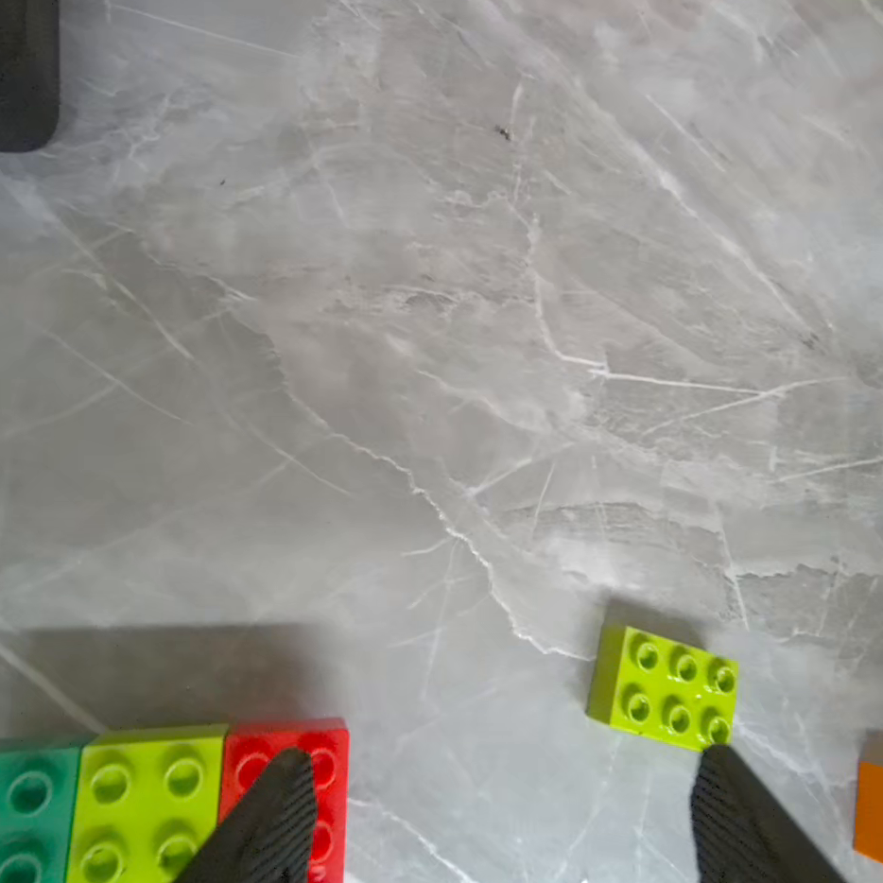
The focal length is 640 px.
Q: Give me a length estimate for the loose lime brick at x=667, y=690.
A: About 2.1 inches
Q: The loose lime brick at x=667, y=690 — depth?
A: About 8.8 inches
